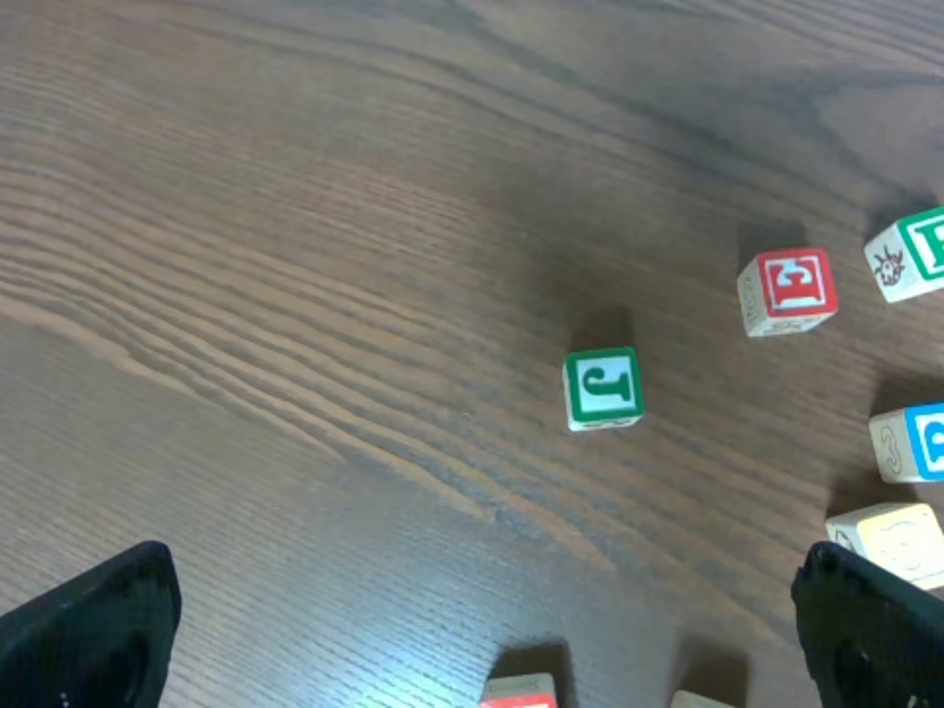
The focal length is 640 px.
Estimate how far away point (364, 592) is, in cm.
28.9
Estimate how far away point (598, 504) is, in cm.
28.8
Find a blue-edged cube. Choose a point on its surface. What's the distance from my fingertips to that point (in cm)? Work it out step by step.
Where the fingertips would meet: pixel (473, 581), depth ≈ 9.5 cm
Blue-edged cube: pixel (933, 439), depth ≈ 25.3 cm
Forward = object depth - fingertip depth = 25.3 - 9.5 = 15.8 cm
Right of the fingertips ≈ 18.2 cm
Down from the fingertips ≈ 0.0 cm
Total distance = √(forward² + right² + down²) = √(15.8² + 18.2² + 0.0²) = 24.1 cm
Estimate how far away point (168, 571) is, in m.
0.10
